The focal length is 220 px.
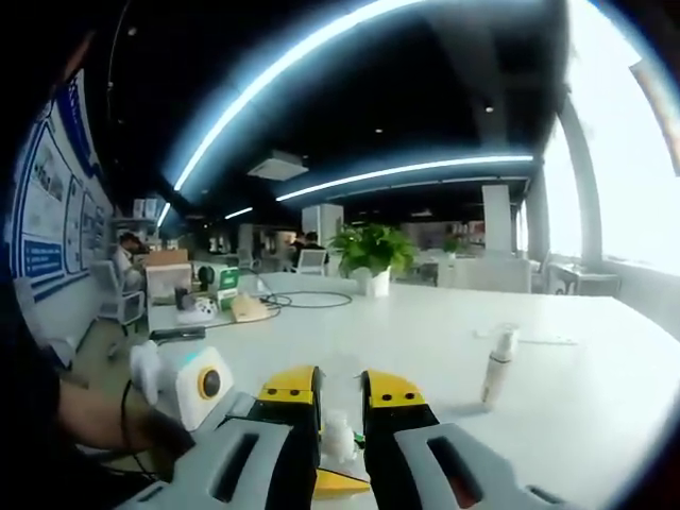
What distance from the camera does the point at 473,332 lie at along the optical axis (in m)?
0.509

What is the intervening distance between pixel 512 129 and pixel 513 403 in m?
3.616

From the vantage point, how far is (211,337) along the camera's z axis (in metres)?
0.467

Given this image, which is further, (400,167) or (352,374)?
(400,167)

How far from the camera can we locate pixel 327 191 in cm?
516.7

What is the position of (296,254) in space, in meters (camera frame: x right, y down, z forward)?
(-0.857, -0.140, 3.610)

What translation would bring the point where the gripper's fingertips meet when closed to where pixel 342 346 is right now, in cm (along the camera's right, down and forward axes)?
(-2.7, 12.9, 34.7)

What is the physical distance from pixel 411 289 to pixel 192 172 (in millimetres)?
4600

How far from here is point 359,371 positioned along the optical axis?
368 millimetres

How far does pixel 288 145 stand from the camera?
3.202 m

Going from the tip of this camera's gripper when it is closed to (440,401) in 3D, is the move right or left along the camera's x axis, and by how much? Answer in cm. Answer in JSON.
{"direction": "right", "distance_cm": 11.9}

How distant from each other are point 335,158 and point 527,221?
451.5cm

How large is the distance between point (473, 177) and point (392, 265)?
4.604m

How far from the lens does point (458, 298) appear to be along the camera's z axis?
92.0 cm

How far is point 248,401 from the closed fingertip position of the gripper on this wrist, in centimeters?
13.6

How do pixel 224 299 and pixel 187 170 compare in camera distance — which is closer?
pixel 224 299

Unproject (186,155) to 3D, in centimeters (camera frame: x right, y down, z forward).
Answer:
(-279.5, -184.1, 279.0)

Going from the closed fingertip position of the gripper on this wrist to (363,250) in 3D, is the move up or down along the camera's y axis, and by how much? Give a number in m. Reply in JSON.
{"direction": "up", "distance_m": 0.106}

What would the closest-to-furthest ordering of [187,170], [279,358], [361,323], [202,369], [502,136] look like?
1. [202,369]
2. [279,358]
3. [361,323]
4. [502,136]
5. [187,170]

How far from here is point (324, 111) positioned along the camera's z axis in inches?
94.66

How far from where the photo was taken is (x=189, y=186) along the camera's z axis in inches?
157.00

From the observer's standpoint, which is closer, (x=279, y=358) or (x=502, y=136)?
(x=279, y=358)

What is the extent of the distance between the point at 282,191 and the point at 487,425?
5496 millimetres

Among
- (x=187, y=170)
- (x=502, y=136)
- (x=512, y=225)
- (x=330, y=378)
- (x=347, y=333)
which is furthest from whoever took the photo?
(x=512, y=225)

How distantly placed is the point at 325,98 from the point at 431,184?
344.6 centimetres

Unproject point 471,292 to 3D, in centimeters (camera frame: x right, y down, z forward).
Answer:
(60.7, 14.8, 100.9)

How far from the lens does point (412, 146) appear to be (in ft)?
10.517
